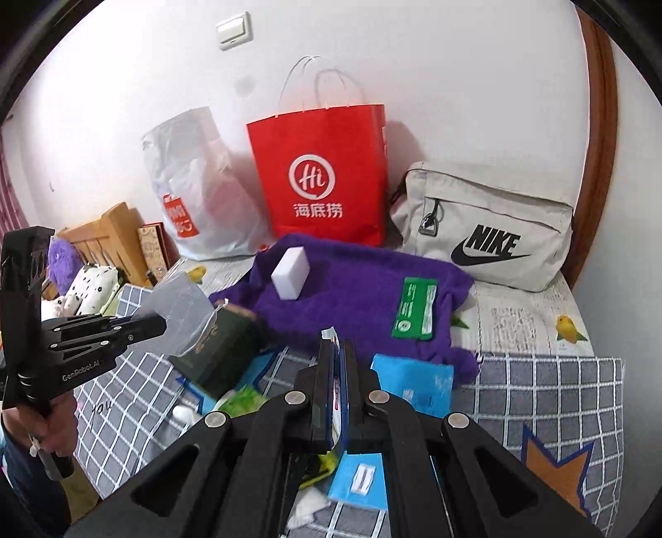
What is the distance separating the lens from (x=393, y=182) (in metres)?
0.509

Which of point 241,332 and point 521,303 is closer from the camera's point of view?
point 241,332

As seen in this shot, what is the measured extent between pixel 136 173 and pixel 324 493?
3.391ft

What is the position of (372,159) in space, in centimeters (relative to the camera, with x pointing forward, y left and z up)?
(37.2, -5.8, 19.3)

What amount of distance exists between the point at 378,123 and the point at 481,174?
19.5 centimetres

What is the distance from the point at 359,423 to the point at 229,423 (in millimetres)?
40

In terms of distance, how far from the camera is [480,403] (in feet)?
0.793

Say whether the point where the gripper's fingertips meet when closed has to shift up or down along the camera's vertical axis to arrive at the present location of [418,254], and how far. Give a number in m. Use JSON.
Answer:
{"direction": "up", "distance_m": 0.083}

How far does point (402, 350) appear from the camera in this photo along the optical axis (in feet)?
1.028

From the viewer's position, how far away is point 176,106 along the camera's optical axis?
1.568 feet

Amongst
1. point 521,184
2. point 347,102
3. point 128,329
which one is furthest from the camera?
point 347,102

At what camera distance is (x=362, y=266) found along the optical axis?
1.496ft

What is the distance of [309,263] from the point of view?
18.82 inches

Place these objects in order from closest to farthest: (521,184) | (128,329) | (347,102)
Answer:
(128,329)
(521,184)
(347,102)

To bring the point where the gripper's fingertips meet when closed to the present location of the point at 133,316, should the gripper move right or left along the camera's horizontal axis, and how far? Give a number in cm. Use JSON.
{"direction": "left", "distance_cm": 17.6}

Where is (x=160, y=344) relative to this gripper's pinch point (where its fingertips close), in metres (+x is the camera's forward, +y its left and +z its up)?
(0.060, 0.163, -0.022)

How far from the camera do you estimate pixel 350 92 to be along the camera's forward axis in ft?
1.331

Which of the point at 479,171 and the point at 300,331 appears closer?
the point at 300,331

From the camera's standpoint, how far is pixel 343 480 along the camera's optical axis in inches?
6.51

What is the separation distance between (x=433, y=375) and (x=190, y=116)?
53.6 cm

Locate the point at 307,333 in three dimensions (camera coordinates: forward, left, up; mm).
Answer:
(316, 37, -66)

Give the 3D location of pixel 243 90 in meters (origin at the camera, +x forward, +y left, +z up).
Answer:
(0.436, 0.213, 0.440)

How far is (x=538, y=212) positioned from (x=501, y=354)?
25.2 centimetres

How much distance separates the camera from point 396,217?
44.9cm

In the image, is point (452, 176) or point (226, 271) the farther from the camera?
point (226, 271)

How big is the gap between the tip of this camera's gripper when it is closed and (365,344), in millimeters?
213

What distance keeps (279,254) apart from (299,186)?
13.6 centimetres
